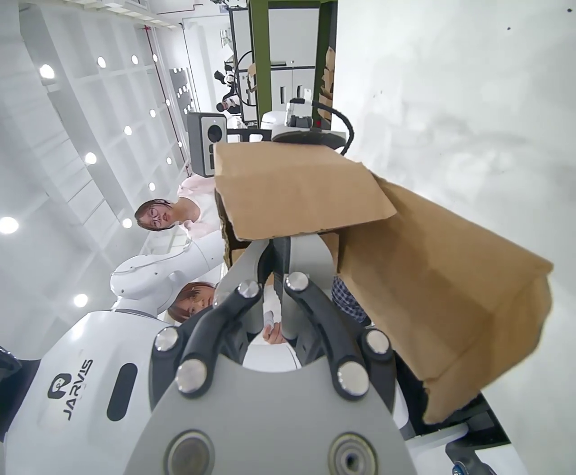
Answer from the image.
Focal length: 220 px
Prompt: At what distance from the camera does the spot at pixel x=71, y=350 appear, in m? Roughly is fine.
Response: 0.29 m.

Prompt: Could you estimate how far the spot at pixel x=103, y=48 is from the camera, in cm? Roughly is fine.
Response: The camera is 407 cm from the spot at pixel x=103, y=48.

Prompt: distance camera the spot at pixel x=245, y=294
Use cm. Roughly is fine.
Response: Roughly 8 cm.

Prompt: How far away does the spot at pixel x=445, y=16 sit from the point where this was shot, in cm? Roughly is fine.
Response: I'd estimate 20 cm.

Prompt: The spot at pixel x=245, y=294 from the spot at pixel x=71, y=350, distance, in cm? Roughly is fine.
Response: That's roughly 39 cm.

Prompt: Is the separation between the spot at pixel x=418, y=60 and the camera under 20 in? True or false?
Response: true

